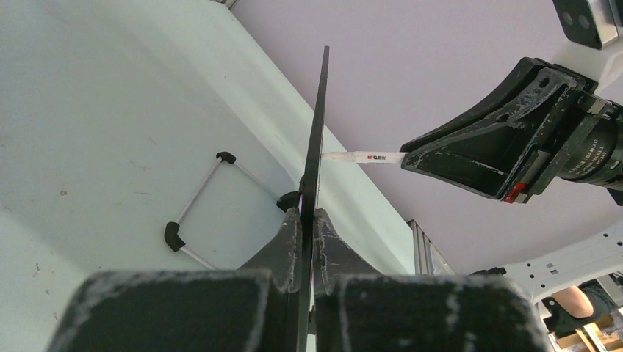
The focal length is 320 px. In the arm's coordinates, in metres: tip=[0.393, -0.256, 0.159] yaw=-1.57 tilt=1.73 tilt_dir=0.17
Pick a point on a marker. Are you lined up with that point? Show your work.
Marker: at (364, 157)
Where the gripper would land, going straight down: (147, 334)
Gap right in the picture ≈ 0.064 m
Gap up in the picture ≈ 0.121 m
Picture right, in the arm's axes = (cos(yaw), sin(yaw)) = (cos(-1.57), sin(-1.57)) = (0.001, -1.000)
Picture up, in the arm's axes = (-sin(yaw), cos(yaw)) = (1.000, 0.001)
Move = gap right × picture right + gap up × picture up = 0.064 × (0.001, -1.000) + 0.121 × (1.000, 0.001) = (0.121, -0.064) m
Goal = tip + move = (0.393, -0.256) + (0.121, -0.064) = (0.514, -0.320) m
Length of the move = √(0.121² + (-0.064)²) = 0.137 m
Lined up (within 0.02 m)? 0.137 ≥ 0.02, so no
